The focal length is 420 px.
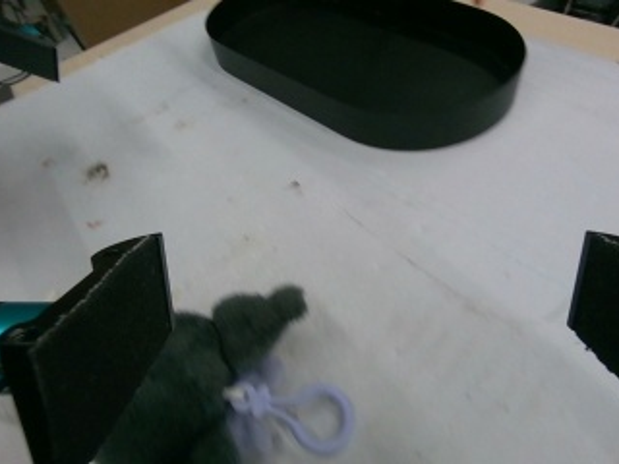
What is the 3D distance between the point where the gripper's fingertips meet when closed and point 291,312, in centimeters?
6.9

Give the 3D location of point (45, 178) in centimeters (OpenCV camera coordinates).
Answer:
(-20.1, -4.0, 32.5)

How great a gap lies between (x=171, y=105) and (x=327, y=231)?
20.2 cm

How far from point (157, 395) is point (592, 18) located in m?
1.51

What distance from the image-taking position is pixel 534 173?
0.25m

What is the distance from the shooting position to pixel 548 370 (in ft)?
0.58

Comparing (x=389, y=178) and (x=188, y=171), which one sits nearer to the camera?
(x=389, y=178)

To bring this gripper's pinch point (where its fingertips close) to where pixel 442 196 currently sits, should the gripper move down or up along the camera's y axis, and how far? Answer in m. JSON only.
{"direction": "up", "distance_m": 0.030}

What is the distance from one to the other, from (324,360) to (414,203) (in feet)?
0.35

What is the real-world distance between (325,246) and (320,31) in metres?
0.26

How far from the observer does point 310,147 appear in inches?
11.64

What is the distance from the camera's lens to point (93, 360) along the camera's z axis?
0.218 feet

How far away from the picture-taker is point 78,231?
0.925ft

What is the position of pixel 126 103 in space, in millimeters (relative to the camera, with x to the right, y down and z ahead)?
(-161, -113, 374)

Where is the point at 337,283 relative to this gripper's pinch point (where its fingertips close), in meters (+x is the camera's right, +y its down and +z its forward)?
(0.002, 0.019, 0.111)

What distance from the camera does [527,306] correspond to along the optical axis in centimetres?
19.8

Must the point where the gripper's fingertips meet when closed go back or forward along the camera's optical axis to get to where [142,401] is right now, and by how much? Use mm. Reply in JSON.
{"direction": "forward", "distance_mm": 39}

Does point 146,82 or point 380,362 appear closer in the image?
point 380,362

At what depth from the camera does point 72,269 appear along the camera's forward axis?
261 mm

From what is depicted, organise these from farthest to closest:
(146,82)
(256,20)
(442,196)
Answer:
(256,20) → (146,82) → (442,196)

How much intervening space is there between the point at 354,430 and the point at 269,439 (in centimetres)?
3.7

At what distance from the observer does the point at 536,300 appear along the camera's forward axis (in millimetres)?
198

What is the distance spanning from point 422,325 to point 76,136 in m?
0.32

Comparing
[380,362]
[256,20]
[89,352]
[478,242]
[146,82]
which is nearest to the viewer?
[89,352]

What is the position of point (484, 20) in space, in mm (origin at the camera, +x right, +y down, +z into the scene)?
(135, -163, 317)

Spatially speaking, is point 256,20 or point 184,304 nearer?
point 184,304

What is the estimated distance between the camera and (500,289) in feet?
0.67
